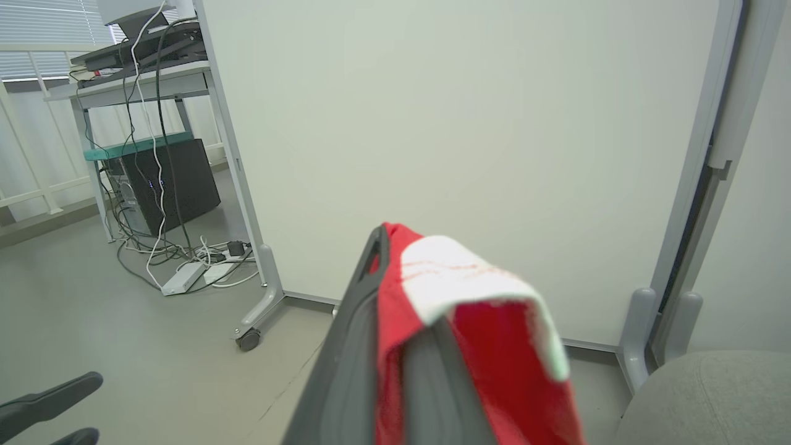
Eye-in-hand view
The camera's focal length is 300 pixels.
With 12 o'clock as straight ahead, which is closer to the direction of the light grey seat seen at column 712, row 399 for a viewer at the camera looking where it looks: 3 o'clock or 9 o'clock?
3 o'clock
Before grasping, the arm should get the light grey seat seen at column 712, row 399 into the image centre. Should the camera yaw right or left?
right
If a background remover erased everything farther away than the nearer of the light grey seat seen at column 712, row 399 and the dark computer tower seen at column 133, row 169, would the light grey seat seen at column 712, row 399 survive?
yes
